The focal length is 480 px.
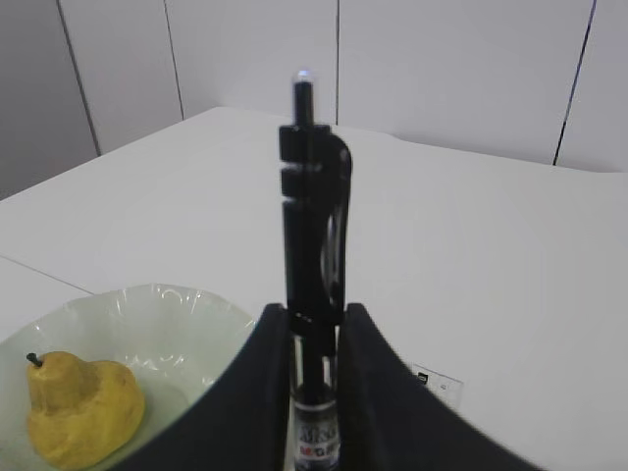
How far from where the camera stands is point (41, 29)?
1194 millimetres

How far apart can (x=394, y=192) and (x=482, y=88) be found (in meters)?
0.257

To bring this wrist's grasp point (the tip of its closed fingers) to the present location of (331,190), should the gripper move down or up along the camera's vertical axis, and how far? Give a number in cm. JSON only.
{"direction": "up", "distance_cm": 3.1}

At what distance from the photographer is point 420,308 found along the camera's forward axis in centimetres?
49.1

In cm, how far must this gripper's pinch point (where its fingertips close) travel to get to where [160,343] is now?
34.4

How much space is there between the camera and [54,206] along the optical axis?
0.692 meters

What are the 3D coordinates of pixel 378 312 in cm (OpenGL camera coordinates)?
(6.3, -9.7, -48.7)

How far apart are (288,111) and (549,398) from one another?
0.768 meters

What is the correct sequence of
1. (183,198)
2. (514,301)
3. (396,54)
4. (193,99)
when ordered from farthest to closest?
(193,99) > (396,54) > (183,198) > (514,301)

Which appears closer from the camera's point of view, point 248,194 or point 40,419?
point 40,419

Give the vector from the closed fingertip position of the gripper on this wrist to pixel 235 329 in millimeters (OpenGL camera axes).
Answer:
(-65, -68, -280)

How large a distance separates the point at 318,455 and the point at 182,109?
3.783ft

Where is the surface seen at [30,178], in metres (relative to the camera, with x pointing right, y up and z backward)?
(-0.763, 0.103, -1.300)

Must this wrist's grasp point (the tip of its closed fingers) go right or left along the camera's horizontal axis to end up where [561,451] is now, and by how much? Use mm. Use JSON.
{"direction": "right", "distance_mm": 180}

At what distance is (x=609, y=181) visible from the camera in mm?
740

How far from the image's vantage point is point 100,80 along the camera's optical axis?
126.8 cm

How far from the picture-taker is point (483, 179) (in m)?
0.753

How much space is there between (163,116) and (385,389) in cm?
123.5

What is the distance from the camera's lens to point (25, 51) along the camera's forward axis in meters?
1.183

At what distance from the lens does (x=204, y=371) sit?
1.338 ft

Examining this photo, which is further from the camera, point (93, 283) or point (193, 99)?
point (193, 99)

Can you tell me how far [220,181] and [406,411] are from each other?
70.7cm

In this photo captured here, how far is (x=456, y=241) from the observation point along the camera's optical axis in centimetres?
59.9

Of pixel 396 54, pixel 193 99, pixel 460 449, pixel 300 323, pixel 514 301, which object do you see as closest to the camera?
pixel 460 449

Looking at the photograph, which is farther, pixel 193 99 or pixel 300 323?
pixel 193 99

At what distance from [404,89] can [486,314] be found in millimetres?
510

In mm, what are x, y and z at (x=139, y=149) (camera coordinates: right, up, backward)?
(-320, 122, -879)
